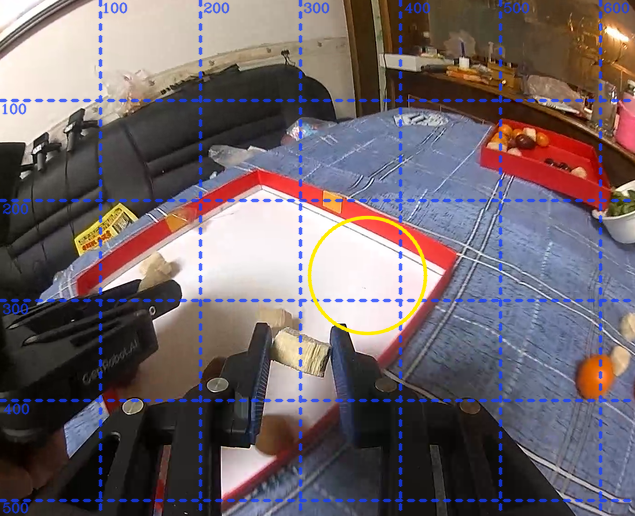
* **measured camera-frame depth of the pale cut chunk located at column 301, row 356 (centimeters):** 10.5
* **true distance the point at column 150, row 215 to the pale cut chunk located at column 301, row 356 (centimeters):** 32.0
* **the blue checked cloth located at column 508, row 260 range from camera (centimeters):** 22.4
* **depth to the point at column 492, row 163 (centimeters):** 35.6
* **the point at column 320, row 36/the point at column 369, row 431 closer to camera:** point at column 369, row 431
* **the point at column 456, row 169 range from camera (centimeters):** 36.2
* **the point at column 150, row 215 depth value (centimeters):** 32.3
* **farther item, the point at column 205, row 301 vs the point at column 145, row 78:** point at column 145, row 78
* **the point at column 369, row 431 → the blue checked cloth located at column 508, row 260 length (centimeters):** 23.9
